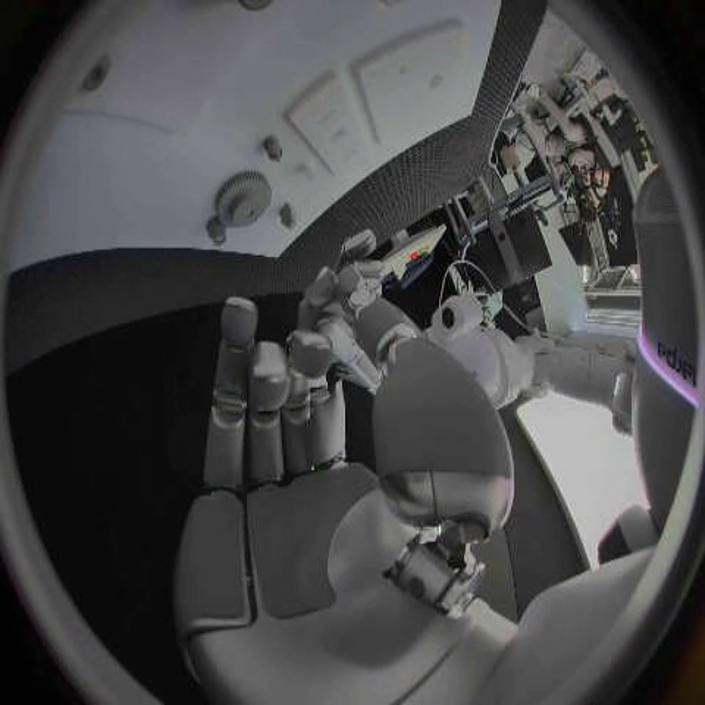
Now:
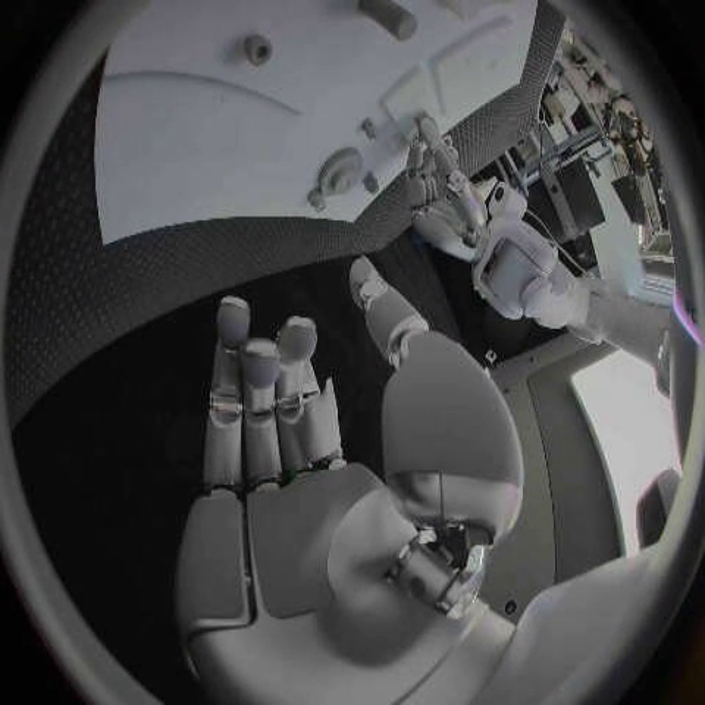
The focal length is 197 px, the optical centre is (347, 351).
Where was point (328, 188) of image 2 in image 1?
[225, 217]
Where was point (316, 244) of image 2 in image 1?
[233, 279]
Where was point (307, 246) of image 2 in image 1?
[222, 280]
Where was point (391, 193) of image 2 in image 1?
[318, 228]
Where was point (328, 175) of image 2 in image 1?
[225, 202]
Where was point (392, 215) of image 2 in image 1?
[326, 253]
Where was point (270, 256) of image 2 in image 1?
[177, 289]
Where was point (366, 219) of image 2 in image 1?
[293, 255]
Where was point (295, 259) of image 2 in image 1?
[210, 293]
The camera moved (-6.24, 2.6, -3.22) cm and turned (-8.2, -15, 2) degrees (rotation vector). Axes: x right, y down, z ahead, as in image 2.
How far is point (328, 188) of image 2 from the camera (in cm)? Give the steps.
Match in image 1: (225, 217)
Lens distortion: too large to triangulate
Depth ≈ 20.5 cm
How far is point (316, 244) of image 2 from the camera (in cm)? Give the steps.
Match in image 1: (233, 279)
Lens distortion: too large to triangulate
Depth ≈ 37.0 cm
